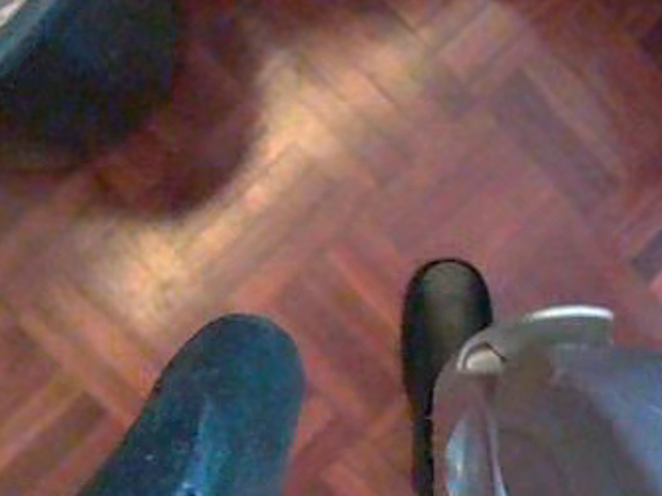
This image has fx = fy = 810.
Q: Where along the depth axis is point <294, 20>, counting from the camera?
A: ~65.2 centimeters
Q: What's the distance from my viewpoint to the bin located at <30, 28>?
A: ~35.4 centimeters
Q: Guess how far point <410, 392> is from the lens.
A: ~62.5 centimeters
Q: Tell me if point <22, 455> is beyond 30 centimeters from the camera.
A: Yes
Q: Looking at this photo, what's the depth of point <335, 132>?
A: ~64.6 centimeters
Q: camera to point <284, 63> distance pls
A: ~65.1 centimeters
